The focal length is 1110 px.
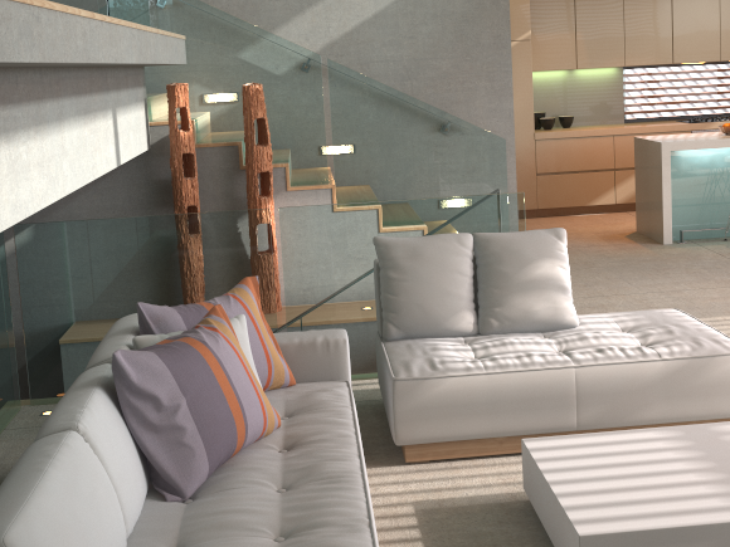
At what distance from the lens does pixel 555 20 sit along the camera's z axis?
37.7 ft

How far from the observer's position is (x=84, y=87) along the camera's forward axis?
5580mm

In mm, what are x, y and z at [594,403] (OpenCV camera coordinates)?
(986, 554, 4778)

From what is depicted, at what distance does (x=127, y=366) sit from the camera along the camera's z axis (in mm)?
3559

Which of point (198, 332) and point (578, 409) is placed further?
point (578, 409)

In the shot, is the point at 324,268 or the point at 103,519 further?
the point at 324,268

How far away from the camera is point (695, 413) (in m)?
4.82

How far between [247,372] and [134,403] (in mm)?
491

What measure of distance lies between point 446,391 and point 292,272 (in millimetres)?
1556

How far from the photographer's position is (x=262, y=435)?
158 inches

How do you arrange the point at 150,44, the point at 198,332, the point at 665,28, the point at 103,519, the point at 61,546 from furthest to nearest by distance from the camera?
the point at 665,28, the point at 150,44, the point at 198,332, the point at 103,519, the point at 61,546

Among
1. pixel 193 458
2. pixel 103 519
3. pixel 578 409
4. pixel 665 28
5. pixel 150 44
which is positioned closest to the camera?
pixel 103 519

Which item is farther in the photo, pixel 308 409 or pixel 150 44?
pixel 150 44

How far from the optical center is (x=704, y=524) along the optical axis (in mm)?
3466

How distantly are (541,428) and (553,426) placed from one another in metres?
0.05

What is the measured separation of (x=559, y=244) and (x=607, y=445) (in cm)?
144

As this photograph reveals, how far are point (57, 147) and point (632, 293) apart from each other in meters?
4.43

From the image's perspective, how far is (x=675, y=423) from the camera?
4862 millimetres

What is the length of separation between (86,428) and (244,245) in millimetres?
2813

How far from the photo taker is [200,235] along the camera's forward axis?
234 inches

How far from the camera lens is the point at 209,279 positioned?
236 inches

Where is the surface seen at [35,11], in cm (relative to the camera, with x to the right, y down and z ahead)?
(-99, -79, 336)

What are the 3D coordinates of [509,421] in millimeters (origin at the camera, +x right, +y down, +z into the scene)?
(616, 631, 4771)
